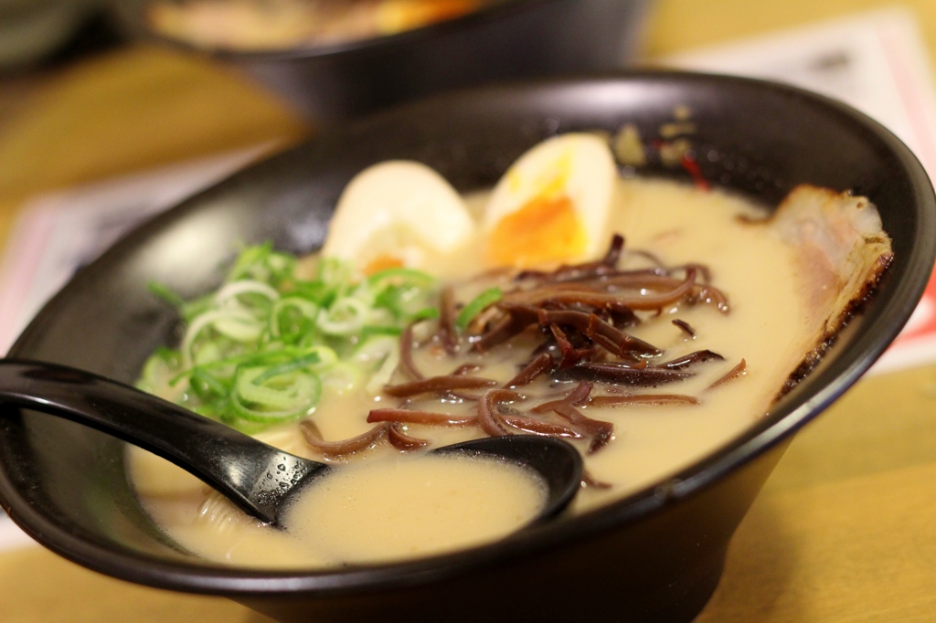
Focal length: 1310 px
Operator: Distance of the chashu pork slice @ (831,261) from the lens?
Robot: Looks like 295 mm.
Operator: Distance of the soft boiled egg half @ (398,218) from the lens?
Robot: Looks like 367 mm.
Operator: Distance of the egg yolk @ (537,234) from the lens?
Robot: Looks like 354 mm.
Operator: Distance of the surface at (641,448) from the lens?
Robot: Looks like 270 mm.
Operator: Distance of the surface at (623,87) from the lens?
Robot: Looks like 366 mm.
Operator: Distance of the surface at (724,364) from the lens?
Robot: Looks like 288 mm.
